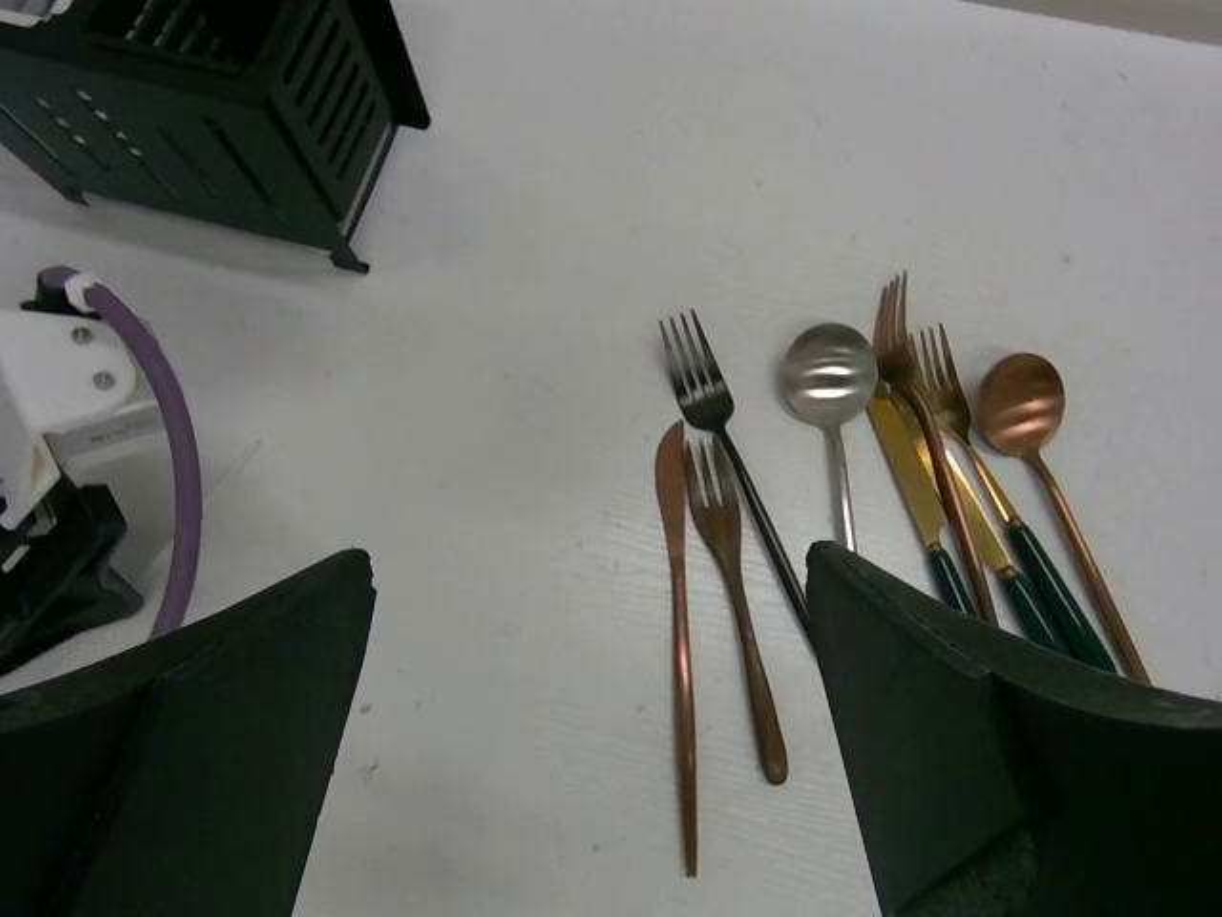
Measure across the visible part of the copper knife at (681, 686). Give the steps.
True size ≈ 20.8 cm
Endpoints: (668, 429), (692, 875)
Size in the image = sqrt((692 - 668)^2 + (875 - 429)^2) = 447 px
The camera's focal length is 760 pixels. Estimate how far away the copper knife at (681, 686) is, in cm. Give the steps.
Distance = focal length * true size / size in the image = 760 * 20.8 / 447 = 35.4 cm
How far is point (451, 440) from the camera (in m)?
0.39
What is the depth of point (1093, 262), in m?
0.41
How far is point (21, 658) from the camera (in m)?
0.31
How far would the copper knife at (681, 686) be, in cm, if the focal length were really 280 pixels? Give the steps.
Distance = focal length * true size / size in the image = 280 * 20.8 / 447 = 13.0 cm
